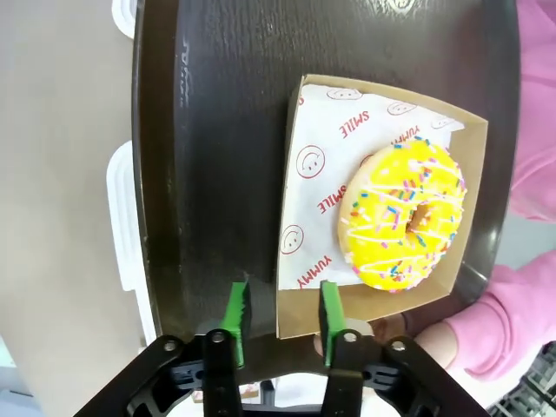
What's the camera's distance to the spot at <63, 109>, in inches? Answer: 11.3in, roughly.
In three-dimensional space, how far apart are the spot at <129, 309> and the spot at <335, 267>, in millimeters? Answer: Estimated: 308mm.
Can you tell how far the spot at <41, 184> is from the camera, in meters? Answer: It's about 0.301m away.
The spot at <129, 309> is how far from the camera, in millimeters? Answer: The spot at <129, 309> sits about 383mm away.
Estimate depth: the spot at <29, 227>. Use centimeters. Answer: About 30.9cm from the camera.
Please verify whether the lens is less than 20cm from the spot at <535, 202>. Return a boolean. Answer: false
